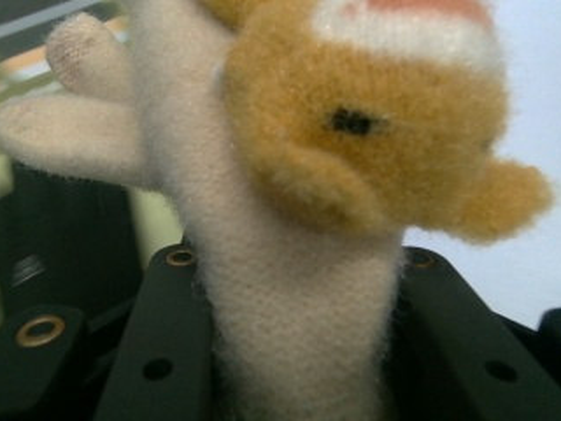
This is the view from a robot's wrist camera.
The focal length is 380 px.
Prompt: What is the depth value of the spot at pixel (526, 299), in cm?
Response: approximately 24 centimeters

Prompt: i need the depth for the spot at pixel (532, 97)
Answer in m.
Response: approximately 0.29 meters

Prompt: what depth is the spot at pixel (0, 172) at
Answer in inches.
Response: approximately 10 inches

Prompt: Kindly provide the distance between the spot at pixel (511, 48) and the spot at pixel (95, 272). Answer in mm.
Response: approximately 343 millimeters

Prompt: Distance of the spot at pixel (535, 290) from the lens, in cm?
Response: approximately 24 centimeters

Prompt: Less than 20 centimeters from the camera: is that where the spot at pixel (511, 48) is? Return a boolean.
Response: false

